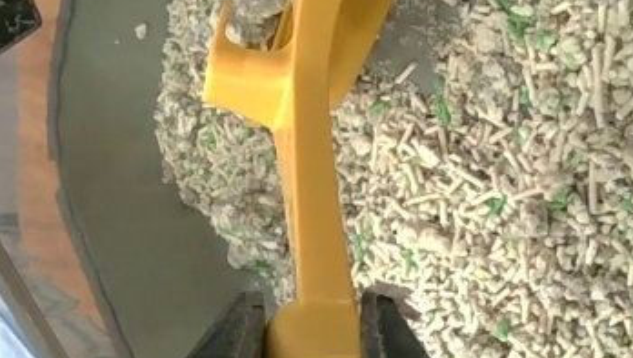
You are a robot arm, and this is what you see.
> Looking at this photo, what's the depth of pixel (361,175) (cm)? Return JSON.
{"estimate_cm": 25.5}
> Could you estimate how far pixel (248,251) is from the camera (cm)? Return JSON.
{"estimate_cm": 31.0}
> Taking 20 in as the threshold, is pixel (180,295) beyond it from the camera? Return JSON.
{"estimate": false}
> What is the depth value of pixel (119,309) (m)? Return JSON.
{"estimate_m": 0.289}
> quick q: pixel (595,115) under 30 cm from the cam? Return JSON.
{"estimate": true}
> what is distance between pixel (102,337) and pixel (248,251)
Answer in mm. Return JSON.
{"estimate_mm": 65}
